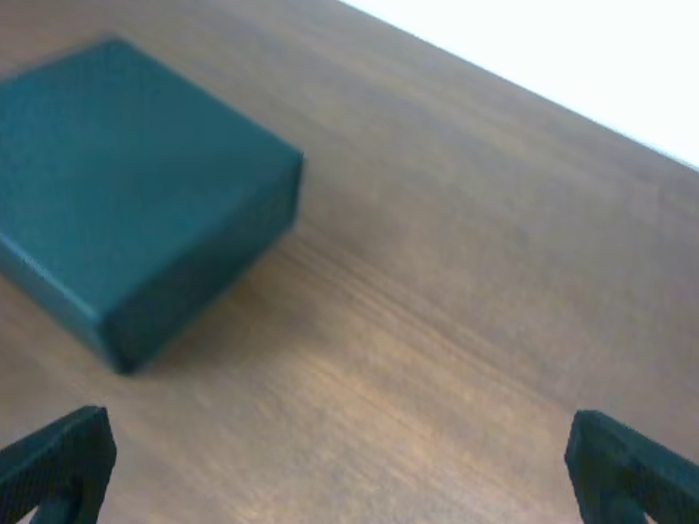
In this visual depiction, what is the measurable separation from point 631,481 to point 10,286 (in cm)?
38.7

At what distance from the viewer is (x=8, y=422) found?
0.28 metres

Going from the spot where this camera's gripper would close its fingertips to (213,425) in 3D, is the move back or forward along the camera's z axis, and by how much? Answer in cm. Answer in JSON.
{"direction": "forward", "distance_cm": 21.0}

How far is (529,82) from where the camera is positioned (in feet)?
2.06

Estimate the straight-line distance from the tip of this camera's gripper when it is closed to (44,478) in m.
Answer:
0.05

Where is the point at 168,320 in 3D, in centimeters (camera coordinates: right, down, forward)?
(-12.1, 4.0, 31.4)

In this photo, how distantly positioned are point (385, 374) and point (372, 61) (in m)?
0.41

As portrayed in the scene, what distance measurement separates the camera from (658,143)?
59.6cm

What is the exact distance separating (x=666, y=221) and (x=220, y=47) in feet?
1.77

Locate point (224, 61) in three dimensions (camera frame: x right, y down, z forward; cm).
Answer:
(-14.2, -22.9, 53.4)

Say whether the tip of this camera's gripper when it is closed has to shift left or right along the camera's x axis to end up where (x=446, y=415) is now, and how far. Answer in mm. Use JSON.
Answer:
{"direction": "right", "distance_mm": 71}

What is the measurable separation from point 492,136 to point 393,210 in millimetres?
186

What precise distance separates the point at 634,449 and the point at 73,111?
1.222 ft

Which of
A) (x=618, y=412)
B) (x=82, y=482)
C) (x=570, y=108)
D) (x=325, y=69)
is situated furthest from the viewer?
(x=570, y=108)

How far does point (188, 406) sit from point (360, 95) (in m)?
0.39

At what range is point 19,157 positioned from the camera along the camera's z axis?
0.965ft

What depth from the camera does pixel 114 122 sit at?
0.33 metres

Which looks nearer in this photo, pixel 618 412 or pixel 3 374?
pixel 3 374

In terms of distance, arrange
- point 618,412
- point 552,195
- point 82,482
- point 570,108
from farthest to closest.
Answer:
point 570,108, point 552,195, point 618,412, point 82,482

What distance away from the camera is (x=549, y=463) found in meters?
0.33

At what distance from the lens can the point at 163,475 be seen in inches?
11.12

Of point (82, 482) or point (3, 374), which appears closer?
point (82, 482)

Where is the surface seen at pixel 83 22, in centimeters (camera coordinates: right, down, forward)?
(-30.5, -27.5, 53.0)

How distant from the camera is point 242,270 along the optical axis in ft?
1.22

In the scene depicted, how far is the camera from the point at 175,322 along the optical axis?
32.3 centimetres

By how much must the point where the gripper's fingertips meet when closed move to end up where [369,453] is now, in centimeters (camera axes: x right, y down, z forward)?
(1.5, 9.3, 21.9)

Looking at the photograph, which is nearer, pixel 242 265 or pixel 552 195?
pixel 242 265
